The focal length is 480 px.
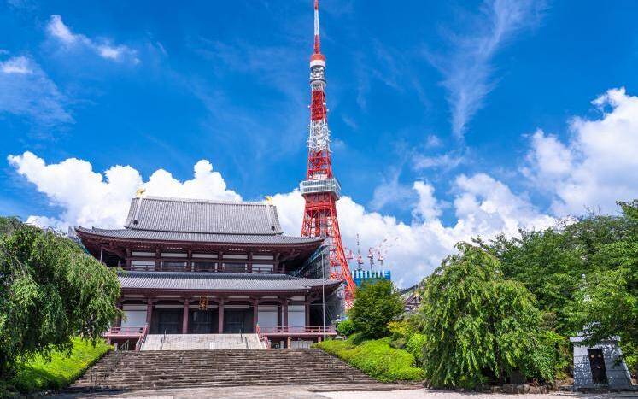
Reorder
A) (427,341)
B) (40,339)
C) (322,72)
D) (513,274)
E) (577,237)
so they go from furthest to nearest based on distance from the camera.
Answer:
(322,72)
(577,237)
(513,274)
(427,341)
(40,339)

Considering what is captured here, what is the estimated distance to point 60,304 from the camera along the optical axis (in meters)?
15.4

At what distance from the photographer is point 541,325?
69.8 ft

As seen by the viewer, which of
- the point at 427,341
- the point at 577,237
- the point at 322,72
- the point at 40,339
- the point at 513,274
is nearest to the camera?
the point at 40,339

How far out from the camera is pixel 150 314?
3603cm

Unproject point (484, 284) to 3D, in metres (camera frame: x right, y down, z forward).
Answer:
(6.44, 3.32, 18.61)

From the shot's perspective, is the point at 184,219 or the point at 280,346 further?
the point at 184,219

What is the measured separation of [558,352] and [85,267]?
19886 millimetres

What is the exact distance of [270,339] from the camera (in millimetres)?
37188

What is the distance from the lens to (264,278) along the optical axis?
39.7 metres

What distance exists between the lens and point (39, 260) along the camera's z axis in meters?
15.5

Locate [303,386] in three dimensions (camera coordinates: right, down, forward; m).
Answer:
(-0.75, 9.07, 23.22)

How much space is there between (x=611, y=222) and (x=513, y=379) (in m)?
18.0

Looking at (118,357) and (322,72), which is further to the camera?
(322,72)

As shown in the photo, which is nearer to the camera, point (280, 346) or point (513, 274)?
point (513, 274)

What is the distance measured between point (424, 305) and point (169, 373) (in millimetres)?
13561

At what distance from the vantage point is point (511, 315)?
1850 centimetres

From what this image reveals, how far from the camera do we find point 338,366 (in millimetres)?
27016

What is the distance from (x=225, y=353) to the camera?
2908 centimetres

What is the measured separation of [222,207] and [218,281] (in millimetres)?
12031

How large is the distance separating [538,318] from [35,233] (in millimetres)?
18603

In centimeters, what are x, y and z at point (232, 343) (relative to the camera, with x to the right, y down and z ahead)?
(-602, 1001, 3341)

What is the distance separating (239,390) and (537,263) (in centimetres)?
1547
